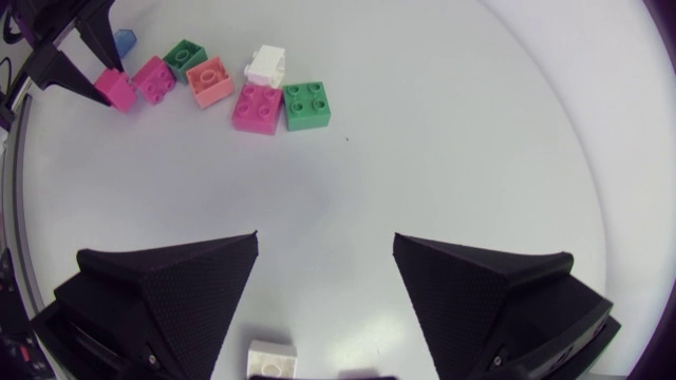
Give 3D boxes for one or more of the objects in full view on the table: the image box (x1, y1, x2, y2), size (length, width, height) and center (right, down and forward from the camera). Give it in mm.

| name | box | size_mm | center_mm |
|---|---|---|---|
| green toy brick | [283, 82, 331, 131] | [33, 31, 23] | [-25, -62, 172] |

